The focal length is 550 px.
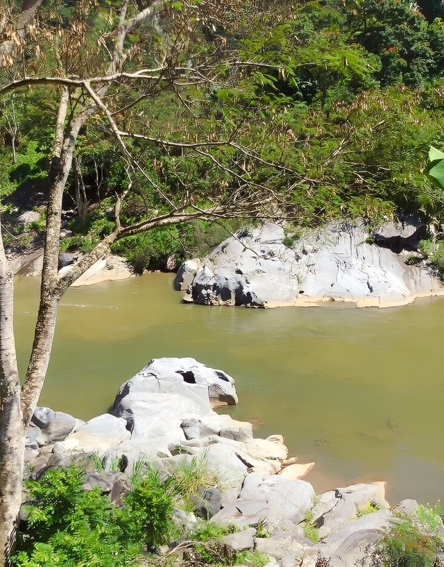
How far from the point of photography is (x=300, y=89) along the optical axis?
17.9 metres

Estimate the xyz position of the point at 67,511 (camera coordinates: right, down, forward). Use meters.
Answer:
(-0.87, 1.28, 3.09)

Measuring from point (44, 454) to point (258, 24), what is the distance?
14.3 ft

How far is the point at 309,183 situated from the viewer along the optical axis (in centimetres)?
353

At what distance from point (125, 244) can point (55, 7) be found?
12.1 m

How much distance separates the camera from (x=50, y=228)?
3.32 meters

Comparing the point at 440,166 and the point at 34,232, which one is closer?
the point at 440,166

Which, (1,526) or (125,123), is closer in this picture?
(1,526)

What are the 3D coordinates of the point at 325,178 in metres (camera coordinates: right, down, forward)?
(0.66, -0.68, 3.54)

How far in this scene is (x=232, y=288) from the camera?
12.5 metres

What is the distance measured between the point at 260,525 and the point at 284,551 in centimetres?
46

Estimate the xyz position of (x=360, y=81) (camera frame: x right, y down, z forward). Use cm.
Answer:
(479, -698, 1902)

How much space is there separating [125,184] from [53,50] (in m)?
1.69

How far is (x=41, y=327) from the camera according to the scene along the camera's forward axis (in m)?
3.16

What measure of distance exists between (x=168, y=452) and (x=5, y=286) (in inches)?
127

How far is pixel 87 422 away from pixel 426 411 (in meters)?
4.22

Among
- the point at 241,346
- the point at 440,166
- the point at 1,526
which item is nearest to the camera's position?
the point at 440,166

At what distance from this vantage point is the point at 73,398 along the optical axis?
762 cm

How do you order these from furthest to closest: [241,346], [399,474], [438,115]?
1. [438,115]
2. [241,346]
3. [399,474]

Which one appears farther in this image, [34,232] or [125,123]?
[34,232]

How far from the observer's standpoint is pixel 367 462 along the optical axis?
5.87 meters

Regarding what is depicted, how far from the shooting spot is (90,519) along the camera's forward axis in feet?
10.3

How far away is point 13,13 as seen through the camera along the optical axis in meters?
3.55
